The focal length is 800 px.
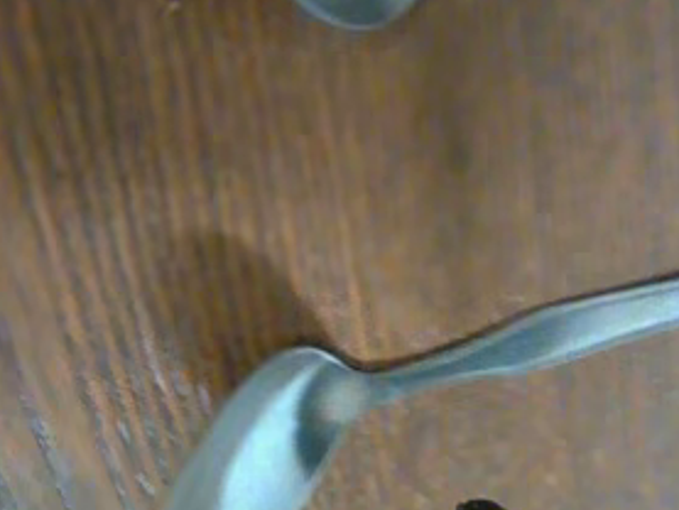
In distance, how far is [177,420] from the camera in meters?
0.104

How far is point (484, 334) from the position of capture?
127 mm

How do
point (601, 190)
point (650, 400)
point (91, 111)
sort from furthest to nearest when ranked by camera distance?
point (650, 400), point (601, 190), point (91, 111)

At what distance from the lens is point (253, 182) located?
0.100m

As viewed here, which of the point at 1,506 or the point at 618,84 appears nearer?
the point at 1,506

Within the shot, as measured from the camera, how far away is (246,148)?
98 mm

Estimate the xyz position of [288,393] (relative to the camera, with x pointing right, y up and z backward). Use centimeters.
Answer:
(-0.7, -1.9, -11.1)

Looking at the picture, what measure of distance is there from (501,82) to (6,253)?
0.070m

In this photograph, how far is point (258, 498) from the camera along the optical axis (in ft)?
0.374

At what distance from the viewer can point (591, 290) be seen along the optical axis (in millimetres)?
136

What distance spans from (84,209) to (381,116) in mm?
41

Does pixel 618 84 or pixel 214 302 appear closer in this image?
pixel 214 302

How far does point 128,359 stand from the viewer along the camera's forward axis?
98 millimetres

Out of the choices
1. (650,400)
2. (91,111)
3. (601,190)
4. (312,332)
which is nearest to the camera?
(91,111)

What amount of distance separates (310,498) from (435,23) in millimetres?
70

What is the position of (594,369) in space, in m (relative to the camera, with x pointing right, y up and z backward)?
(0.042, -0.019, -0.143)

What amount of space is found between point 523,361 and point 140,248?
0.068 m

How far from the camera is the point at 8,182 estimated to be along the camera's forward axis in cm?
8.4

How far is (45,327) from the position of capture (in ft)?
0.298

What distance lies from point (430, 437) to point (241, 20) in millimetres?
71

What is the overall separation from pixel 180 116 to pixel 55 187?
0.055ft

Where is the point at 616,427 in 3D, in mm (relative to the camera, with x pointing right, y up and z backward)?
(48, -31, -150)

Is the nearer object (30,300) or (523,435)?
(30,300)
